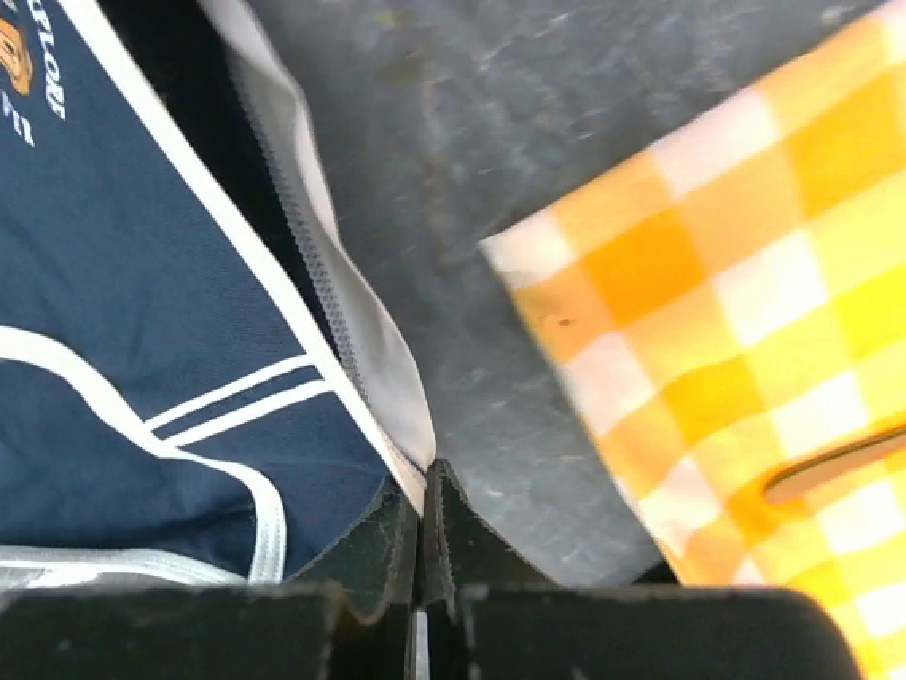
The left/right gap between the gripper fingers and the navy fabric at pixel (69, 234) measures 8.8 cm to the left.
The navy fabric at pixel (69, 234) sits 15.4 cm from the camera.
